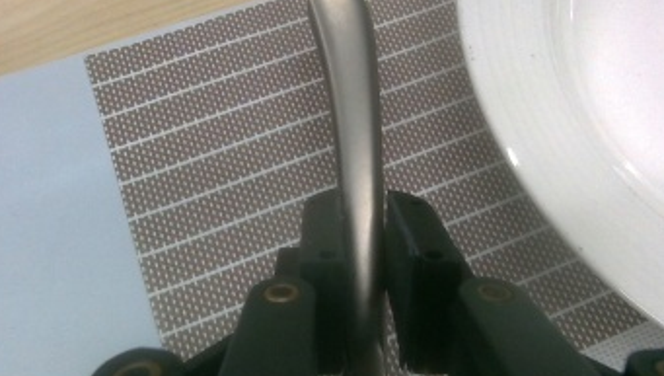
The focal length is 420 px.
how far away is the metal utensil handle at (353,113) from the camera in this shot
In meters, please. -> 0.102 m
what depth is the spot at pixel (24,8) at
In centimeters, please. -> 17.4 cm
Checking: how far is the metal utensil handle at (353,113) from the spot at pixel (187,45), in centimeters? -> 8.2 cm
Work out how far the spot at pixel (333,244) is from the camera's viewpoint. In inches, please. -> 3.3 in
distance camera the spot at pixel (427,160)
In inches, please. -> 5.6 in
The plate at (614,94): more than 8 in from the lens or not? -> no
